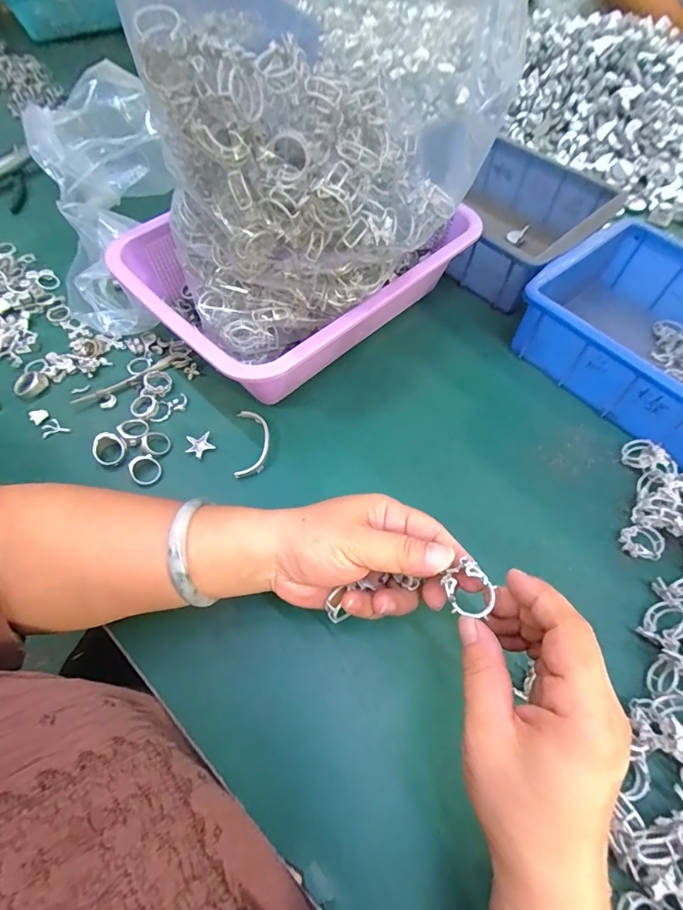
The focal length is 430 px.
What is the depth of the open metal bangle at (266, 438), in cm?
36.9
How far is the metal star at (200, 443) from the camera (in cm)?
36.8
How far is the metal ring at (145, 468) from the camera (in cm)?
35.2
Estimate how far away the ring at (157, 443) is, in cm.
36.3
